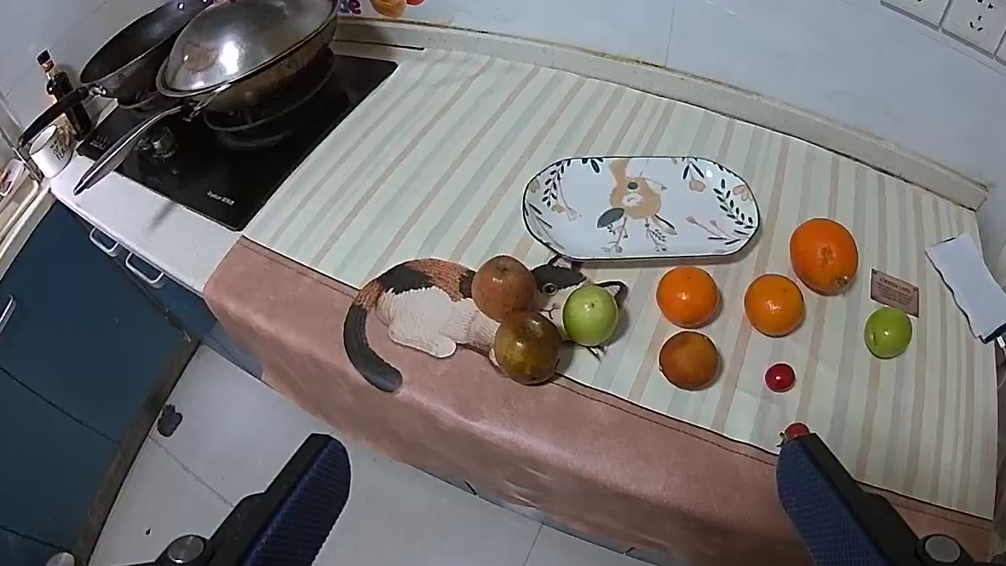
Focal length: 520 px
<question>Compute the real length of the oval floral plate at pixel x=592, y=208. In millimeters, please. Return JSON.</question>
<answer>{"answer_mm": 280}</answer>
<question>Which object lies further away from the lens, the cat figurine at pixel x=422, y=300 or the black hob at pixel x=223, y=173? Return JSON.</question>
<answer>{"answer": "black hob"}</answer>
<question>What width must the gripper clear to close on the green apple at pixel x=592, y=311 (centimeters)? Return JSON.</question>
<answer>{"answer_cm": 5.2}</answer>
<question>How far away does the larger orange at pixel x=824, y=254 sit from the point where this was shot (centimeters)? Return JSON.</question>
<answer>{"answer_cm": 51.1}</answer>
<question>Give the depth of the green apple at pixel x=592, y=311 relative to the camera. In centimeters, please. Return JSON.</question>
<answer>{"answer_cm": 48.6}</answer>
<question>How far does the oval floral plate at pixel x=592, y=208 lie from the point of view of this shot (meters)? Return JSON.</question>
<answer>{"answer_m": 0.615}</answer>
